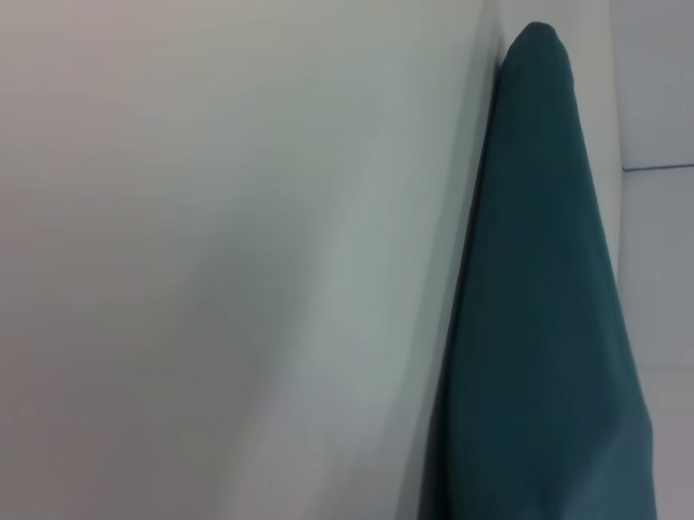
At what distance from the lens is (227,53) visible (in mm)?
133

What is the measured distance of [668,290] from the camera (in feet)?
3.281

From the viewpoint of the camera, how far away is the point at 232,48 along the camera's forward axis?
135mm

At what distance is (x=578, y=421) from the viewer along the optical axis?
0.221m

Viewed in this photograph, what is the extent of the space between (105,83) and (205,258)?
3.7cm

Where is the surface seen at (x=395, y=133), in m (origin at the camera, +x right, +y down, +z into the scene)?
(0.018, -0.042, 0.212)

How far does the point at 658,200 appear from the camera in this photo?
110.2 centimetres

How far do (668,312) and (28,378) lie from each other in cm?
103.1

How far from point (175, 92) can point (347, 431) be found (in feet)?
0.339

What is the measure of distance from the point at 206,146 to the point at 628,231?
1087 millimetres

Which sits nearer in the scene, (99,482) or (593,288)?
(99,482)

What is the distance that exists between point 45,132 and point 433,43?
7.10 inches

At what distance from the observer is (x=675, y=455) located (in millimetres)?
855

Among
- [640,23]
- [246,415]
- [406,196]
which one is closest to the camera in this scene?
[246,415]

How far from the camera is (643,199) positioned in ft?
3.661

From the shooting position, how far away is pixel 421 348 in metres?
0.233

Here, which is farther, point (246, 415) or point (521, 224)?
point (521, 224)

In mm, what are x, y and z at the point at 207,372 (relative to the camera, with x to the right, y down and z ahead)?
(-25, 21, 127)

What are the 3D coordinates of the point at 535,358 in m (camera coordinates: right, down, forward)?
(0.069, 0.033, 0.233)

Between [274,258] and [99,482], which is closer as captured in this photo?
[99,482]

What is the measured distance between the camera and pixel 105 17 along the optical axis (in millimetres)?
105

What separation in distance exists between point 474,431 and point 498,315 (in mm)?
44

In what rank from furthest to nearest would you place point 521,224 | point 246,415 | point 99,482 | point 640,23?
point 640,23 > point 521,224 > point 246,415 > point 99,482
